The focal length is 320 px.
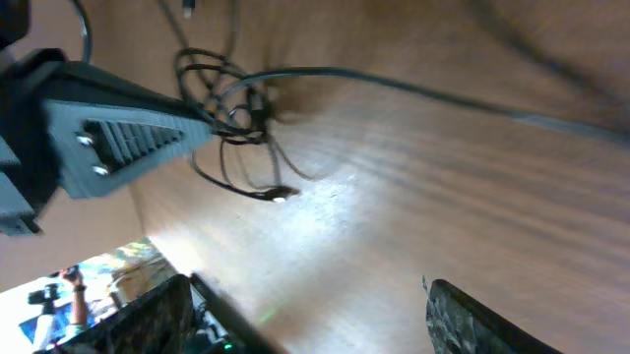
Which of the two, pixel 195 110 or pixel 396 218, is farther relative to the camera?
pixel 396 218

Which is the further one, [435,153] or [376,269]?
[376,269]

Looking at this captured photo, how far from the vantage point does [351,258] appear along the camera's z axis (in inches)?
10.35

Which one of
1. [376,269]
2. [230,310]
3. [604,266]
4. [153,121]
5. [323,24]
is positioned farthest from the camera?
[230,310]

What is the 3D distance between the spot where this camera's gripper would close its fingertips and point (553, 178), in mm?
124

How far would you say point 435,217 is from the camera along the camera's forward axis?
7.62 inches

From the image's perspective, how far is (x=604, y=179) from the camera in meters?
0.130

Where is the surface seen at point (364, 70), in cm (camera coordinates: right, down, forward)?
(3.3, -6.6, 20.0)

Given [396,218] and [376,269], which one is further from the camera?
[376,269]

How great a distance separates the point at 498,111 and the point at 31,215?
0.784 ft

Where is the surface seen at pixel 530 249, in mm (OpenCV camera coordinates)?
(109, 37, 159)

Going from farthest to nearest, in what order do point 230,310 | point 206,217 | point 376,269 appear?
point 230,310 → point 206,217 → point 376,269

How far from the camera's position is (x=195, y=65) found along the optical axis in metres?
0.364

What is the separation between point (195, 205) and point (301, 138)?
1.005ft

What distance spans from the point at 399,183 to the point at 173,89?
0.354 metres

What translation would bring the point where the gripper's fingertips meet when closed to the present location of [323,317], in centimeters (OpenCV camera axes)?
(1.2, 10.9, 22.9)

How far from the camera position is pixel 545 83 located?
0.135 metres

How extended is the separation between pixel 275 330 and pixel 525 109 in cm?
39.3

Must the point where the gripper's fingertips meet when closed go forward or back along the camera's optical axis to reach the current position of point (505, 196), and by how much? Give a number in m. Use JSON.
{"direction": "forward", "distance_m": 0.066}

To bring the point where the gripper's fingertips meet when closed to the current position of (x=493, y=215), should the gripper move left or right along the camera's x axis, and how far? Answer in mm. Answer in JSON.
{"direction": "right", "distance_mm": 96}

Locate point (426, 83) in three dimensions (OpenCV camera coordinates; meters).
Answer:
(0.062, -0.050, 0.173)

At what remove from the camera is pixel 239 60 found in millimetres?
297

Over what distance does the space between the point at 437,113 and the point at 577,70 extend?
0.061 meters

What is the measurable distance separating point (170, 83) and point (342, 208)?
321 millimetres

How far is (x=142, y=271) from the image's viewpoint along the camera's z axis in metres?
2.237

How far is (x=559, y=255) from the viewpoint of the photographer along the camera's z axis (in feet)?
0.493

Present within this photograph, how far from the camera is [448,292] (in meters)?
0.082
